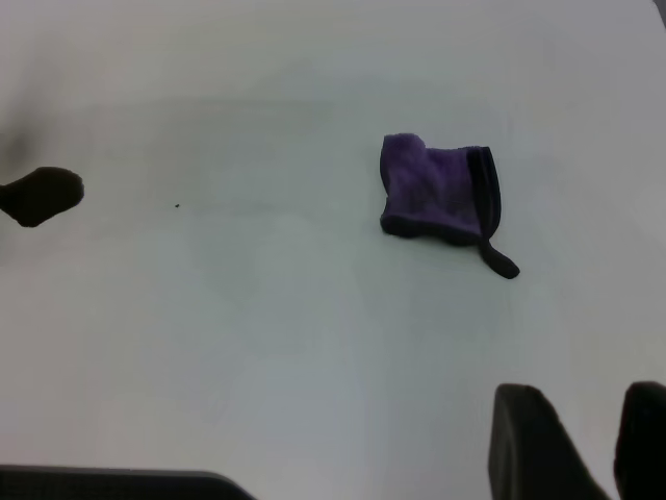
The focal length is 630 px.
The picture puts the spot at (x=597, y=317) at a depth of 52 cm.
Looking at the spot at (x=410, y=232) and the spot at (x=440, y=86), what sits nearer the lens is the spot at (x=410, y=232).
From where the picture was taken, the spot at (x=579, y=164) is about 61 cm away.
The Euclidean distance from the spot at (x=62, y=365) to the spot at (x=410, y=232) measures 31 cm.
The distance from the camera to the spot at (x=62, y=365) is 51 cm.
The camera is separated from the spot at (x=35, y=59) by 72 cm.
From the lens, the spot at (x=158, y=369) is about 51 cm away.
